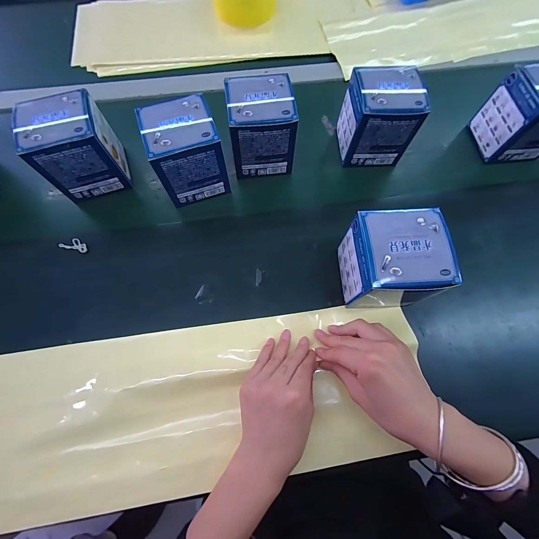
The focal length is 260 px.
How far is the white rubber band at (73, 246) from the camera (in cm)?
33.8
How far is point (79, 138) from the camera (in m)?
0.298
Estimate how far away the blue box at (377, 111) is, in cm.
36.2
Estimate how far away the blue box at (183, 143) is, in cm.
34.0
